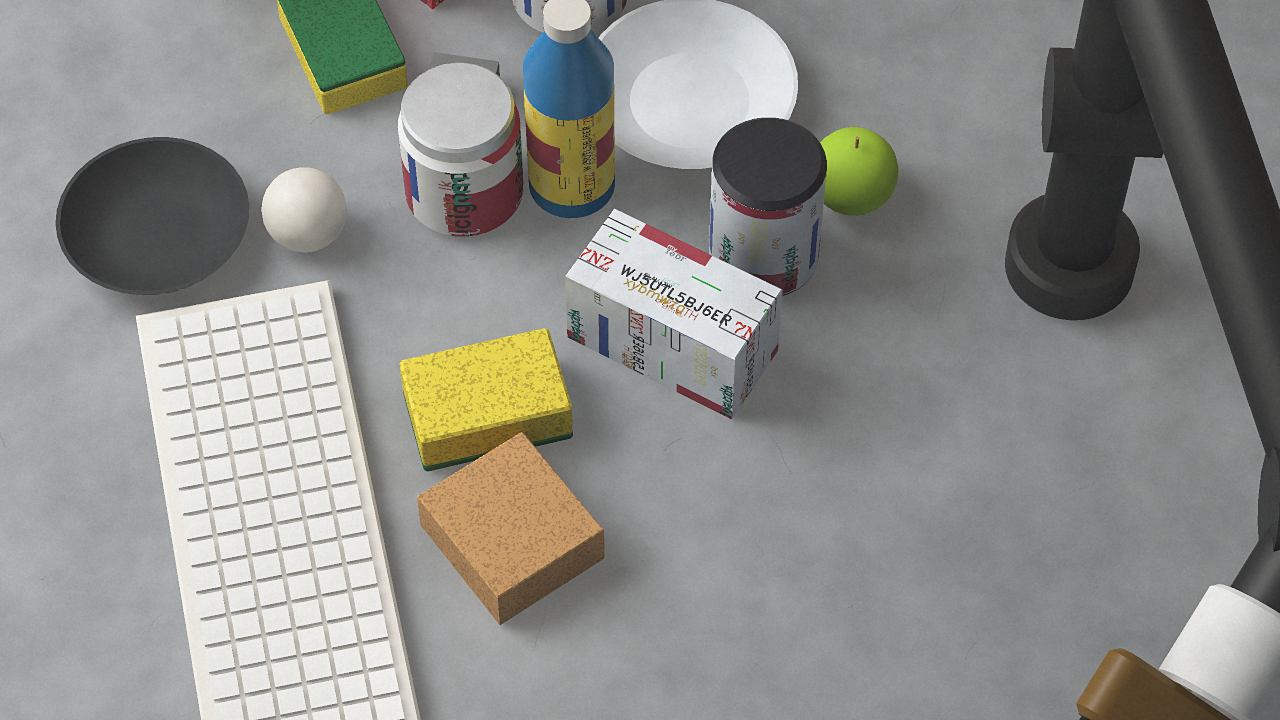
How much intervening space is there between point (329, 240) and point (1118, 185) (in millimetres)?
521

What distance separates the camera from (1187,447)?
1.912m

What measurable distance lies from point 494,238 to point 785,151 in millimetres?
221

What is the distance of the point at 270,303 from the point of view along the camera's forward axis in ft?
6.398

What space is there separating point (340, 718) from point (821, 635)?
302 mm

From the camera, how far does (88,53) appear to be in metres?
2.083

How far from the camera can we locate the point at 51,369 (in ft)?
6.372

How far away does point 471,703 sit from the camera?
1.813 metres

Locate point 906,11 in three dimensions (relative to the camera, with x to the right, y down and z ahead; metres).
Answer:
(0.190, -0.249, 2.105)

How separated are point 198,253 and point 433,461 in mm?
235

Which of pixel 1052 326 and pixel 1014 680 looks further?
pixel 1052 326

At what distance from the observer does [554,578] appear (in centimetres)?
184.1

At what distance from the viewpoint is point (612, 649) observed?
1833mm

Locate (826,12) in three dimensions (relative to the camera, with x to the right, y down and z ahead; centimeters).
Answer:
(13.3, -24.8, 210.5)

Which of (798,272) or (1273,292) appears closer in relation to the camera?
(1273,292)

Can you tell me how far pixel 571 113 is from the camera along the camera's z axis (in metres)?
1.909

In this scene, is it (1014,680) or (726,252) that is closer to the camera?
(1014,680)
